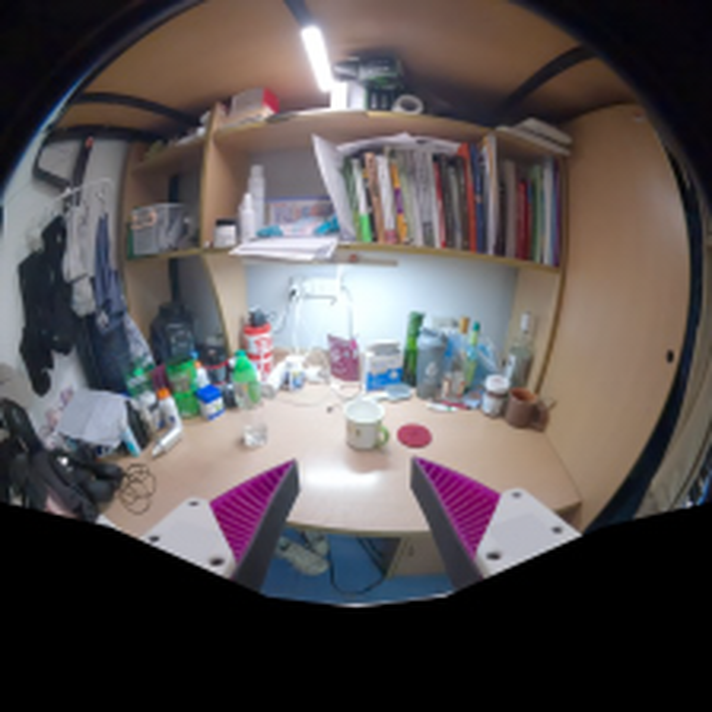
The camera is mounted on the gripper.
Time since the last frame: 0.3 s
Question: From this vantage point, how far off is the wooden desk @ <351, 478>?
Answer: 56.2 centimetres

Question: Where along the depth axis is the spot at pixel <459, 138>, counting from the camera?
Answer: 52.6 centimetres

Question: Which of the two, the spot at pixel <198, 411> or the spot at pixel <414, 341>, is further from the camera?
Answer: the spot at pixel <414, 341>

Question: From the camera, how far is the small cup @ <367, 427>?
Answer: 61.5 centimetres

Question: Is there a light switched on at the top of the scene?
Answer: Yes, a light is glowing overhead.

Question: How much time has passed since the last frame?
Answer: 0.3 s have passed since the last frame.

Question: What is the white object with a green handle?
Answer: It is a mug.

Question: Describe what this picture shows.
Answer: A fisheye view shows a gripper with two magenta-lined fingers facing a cluttered wooden desk with a mug, bottles and a shelf of books above.

